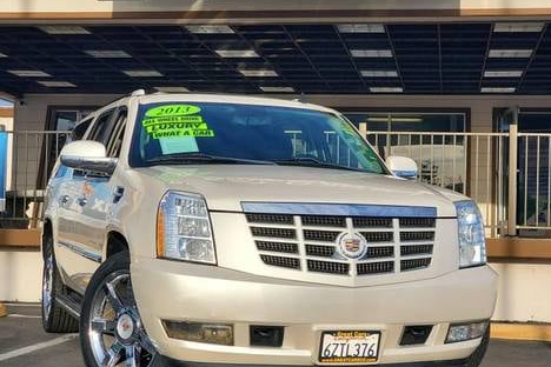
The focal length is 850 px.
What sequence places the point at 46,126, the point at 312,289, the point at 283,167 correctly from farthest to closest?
the point at 46,126 → the point at 283,167 → the point at 312,289

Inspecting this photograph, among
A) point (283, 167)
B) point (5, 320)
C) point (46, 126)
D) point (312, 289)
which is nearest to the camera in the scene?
point (312, 289)

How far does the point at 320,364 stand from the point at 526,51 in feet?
37.2

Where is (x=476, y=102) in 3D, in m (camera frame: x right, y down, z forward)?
(4.50, -1.81, 19.05)

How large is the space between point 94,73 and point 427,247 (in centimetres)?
1475

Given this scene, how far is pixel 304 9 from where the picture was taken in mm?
10678

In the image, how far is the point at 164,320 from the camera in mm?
4450

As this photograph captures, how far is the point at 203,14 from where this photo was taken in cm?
1090

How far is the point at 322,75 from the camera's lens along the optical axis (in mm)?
17629

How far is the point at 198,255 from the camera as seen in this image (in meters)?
4.47

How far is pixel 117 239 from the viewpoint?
17.3 feet

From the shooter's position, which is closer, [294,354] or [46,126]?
[294,354]

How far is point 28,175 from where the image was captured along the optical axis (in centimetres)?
1250

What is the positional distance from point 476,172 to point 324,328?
20.3 ft

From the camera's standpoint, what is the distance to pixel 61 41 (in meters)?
15.0

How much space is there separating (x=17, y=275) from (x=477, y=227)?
22.0ft

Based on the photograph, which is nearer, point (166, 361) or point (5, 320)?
point (166, 361)

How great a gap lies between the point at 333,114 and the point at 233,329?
275 centimetres

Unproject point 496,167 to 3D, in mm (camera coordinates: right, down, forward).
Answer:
(2859, -206, 11029)

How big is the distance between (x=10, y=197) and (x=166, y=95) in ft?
18.6

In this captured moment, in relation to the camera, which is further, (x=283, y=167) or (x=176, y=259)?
(x=283, y=167)

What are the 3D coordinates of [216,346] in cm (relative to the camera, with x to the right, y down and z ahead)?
(-31, 85, 445)

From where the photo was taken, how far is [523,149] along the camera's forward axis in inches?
423
